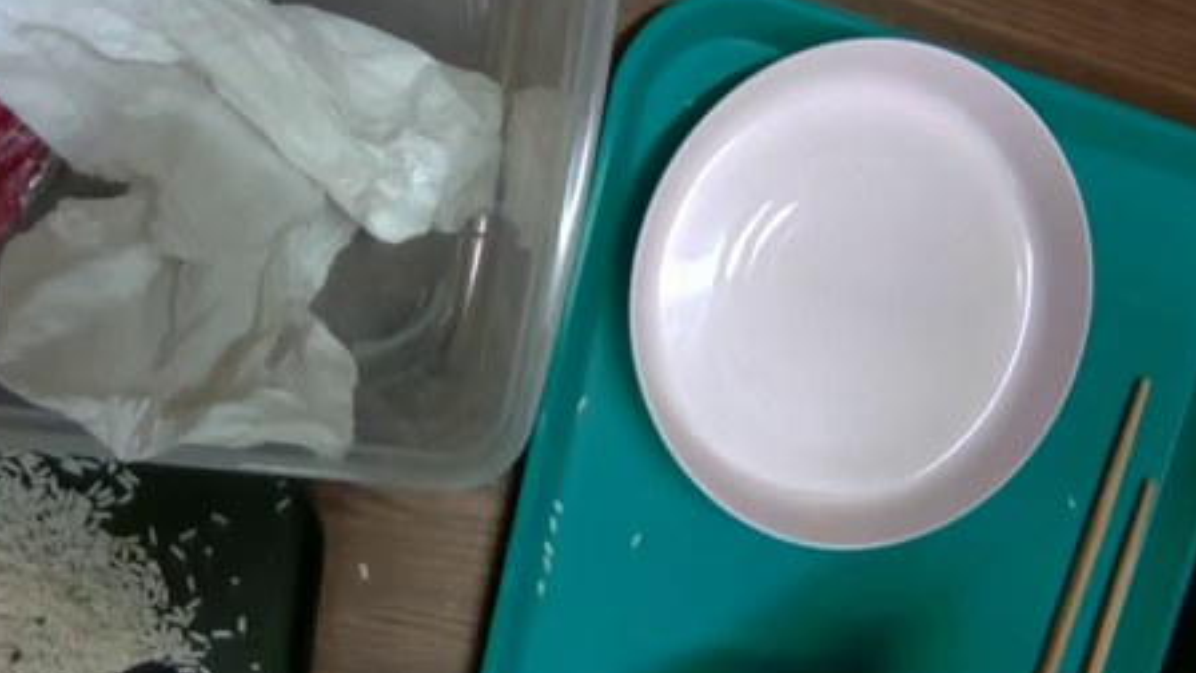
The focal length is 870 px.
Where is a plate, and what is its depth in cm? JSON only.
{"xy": [863, 271], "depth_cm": 33.2}
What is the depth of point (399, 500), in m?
0.32
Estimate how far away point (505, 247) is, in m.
0.26
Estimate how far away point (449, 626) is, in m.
0.33
